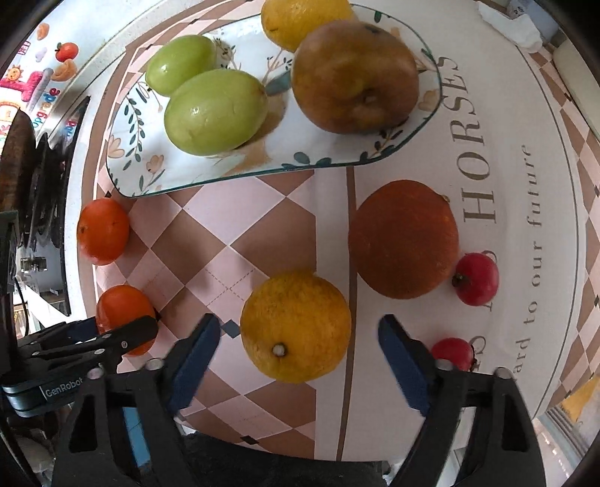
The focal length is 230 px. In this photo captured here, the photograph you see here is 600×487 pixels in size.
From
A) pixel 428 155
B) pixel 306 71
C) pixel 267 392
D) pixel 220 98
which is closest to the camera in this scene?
pixel 306 71

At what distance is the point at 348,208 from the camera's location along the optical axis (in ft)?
0.44

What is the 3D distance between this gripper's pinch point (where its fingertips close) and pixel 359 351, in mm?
48

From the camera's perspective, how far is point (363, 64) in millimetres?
64

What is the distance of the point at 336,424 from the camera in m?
0.14

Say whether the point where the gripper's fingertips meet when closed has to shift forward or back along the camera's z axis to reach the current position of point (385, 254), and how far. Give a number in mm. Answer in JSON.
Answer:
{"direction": "back", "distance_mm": 39}

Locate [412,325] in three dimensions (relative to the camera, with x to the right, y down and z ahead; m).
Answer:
(0.072, 0.045, 0.130)

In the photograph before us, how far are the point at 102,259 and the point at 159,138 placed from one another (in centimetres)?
11.8

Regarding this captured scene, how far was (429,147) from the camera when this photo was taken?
0.12 meters

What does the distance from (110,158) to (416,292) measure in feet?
0.85

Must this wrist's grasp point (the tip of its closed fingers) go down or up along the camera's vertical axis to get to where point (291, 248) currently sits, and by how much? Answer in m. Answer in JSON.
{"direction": "up", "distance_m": 0.040}

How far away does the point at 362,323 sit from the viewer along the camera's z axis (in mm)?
137

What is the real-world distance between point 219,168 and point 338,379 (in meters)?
0.16

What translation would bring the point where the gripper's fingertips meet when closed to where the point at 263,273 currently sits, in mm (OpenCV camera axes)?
(-24, -24, 20)

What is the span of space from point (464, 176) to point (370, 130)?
7.4 centimetres

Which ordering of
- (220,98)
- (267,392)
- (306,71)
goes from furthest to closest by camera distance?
(267,392) > (220,98) > (306,71)

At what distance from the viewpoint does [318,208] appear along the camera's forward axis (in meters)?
0.14

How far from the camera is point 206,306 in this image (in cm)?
16.1

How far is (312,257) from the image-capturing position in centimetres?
14.2

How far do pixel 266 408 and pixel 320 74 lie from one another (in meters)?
0.22

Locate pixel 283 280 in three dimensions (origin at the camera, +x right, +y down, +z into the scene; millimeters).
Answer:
(-7, 13, 112)

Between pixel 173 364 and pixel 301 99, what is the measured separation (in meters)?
0.12

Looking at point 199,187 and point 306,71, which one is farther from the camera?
point 199,187

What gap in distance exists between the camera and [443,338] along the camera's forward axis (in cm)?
12.5

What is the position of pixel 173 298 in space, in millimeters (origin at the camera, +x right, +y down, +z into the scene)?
(-103, 37, 168)

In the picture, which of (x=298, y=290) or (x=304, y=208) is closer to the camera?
(x=298, y=290)
